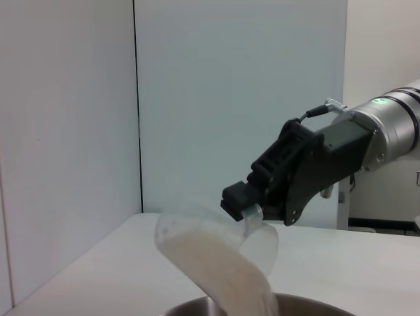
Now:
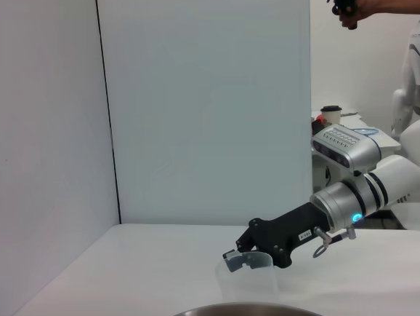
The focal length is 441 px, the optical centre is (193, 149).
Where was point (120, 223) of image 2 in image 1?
[142, 212]
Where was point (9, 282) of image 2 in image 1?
[33, 258]
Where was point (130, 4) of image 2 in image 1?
out of view
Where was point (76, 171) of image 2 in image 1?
[103, 156]
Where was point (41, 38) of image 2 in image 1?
[77, 23]
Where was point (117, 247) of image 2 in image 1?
[137, 235]
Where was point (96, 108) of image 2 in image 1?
[125, 97]
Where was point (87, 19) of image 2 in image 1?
[122, 8]
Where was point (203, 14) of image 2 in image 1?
[237, 8]
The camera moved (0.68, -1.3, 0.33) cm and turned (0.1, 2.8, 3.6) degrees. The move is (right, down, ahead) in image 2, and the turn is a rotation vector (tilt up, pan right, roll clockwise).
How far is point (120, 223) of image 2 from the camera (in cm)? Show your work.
Match in image 1: (142, 212)
Lens distortion: small
With the camera's turn undone = (142, 212) rotated by (-0.1, -2.8, -3.6) degrees = (124, 217)
Parallax in y = 217 − 223 = -6 px, too small to triangulate
Estimated depth ≈ 95.4 cm
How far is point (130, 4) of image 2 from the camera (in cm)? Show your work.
Match in image 1: out of view, so can't triangulate
Estimated depth ≈ 82.8 cm
